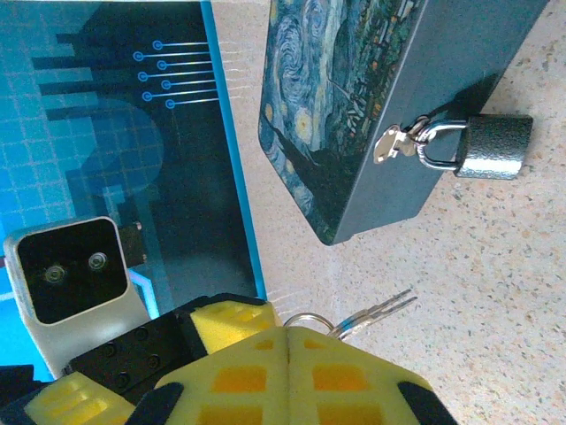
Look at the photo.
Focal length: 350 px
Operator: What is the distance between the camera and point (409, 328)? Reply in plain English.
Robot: Relative to the camera, point (409, 328) sits at a depth of 286 mm.
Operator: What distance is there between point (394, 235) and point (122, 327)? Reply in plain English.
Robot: The distance separating point (394, 235) and point (122, 327) is roughly 204 mm.
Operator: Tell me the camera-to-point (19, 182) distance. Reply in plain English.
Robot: Point (19, 182) lies at roughly 592 mm from the camera.
